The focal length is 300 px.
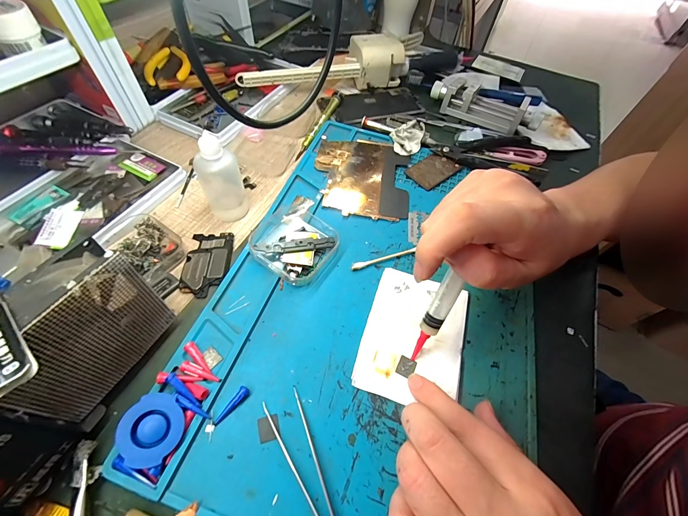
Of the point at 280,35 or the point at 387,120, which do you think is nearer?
the point at 387,120

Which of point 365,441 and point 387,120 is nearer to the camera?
point 365,441

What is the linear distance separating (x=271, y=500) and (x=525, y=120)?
453 millimetres

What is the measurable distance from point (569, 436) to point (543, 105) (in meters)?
0.41

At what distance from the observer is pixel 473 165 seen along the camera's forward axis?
1.122 feet

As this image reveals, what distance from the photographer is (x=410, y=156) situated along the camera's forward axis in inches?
13.89

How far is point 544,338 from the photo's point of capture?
0.24 m

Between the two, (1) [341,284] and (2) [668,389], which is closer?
(1) [341,284]

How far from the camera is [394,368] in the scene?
219 mm

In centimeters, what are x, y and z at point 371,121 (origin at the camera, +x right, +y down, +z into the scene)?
(3.4, -16.8, 37.6)

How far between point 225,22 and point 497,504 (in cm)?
57.8

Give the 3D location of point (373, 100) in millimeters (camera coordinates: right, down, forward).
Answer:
(41, -215, 414)

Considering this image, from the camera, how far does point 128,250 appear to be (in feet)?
0.81

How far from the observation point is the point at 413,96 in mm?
433

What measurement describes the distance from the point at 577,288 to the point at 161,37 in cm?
55.9

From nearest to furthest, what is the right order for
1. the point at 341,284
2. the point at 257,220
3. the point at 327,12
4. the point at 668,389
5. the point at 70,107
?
the point at 341,284, the point at 257,220, the point at 70,107, the point at 327,12, the point at 668,389

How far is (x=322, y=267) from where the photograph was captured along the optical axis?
265 millimetres

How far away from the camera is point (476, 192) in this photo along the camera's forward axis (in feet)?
0.60

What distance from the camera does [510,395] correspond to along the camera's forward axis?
0.707 ft

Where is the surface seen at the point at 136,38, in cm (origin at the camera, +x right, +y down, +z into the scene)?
(-27.2, -28.8, 39.9)

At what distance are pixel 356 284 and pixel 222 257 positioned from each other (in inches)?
4.64

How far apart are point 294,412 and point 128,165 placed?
0.964ft

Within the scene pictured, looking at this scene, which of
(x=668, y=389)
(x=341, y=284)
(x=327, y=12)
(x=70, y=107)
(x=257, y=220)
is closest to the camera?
(x=341, y=284)
